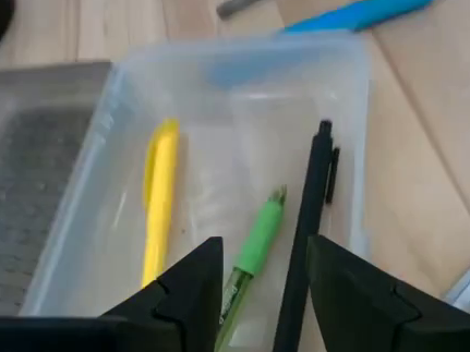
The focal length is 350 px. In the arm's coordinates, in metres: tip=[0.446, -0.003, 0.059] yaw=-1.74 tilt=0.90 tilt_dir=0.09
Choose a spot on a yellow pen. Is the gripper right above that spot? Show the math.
Yellow pen: at (161, 199)
Spot straight below the gripper: (295, 289)
Error right in the image: about -0.062 m
Error up in the image: about 0.048 m
Image right, in the arm's axes = (cos(yaw), sin(yaw)) = (cos(-1.74), sin(-1.74)) = (-0.168, -0.986)
Image up, in the arm's axes = (-sin(yaw), cos(yaw)) = (0.986, -0.168)
Move = error right * image right + error up * image up = -0.062 * (-0.168, -0.986) + 0.048 * (0.986, -0.168) = (0.058, 0.053) m
Goal = tip + move = (0.446, -0.003) + (0.058, 0.053) = (0.504, 0.050) m
Distance to move = sqrt(0.058^2 + 0.053^2) = 0.079 m
Lined up (within 0.02 m)? 0.079 >= 0.02, so no
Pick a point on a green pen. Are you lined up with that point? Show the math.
Green pen: at (260, 240)
Spot straight below the gripper: (295, 289)
Error right in the image: about -0.013 m
Error up in the image: about 0.022 m
Image right, in the arm's axes = (cos(yaw), sin(yaw)) = (cos(-1.74), sin(-1.74)) = (-0.168, -0.986)
Image up, in the arm's axes = (-sin(yaw), cos(yaw)) = (0.986, -0.168)
Move = error right * image right + error up * image up = -0.013 * (-0.168, -0.986) + 0.022 * (0.986, -0.168) = (0.024, 0.009) m
Goal = tip + move = (0.446, -0.003) + (0.024, 0.009) = (0.470, 0.006) m
Distance to move = sqrt(0.024^2 + 0.009^2) = 0.026 m
Lined up (within 0.02 m)? 0.026 >= 0.02, so no
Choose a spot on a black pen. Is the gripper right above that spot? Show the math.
Black pen: at (309, 226)
Spot straight below the gripper: (295, 289)
Error right in the image: about 0.009 m
Error up in the image: about 0.027 m
Image right, in the arm's axes = (cos(yaw), sin(yaw)) = (cos(-1.74), sin(-1.74)) = (-0.168, -0.986)
Image up, in the arm's axes = (-sin(yaw), cos(yaw)) = (0.986, -0.168)
Move = error right * image right + error up * image up = 0.009 * (-0.168, -0.986) + 0.027 * (0.986, -0.168) = (0.025, -0.013) m
Goal = tip + move = (0.446, -0.003) + (0.025, -0.013) = (0.471, -0.016) m
Distance to move = sqrt(0.025^2 + (-0.013)^2) = 0.028 m
Lined up (within 0.02 m)? 0.028 >= 0.02, so no
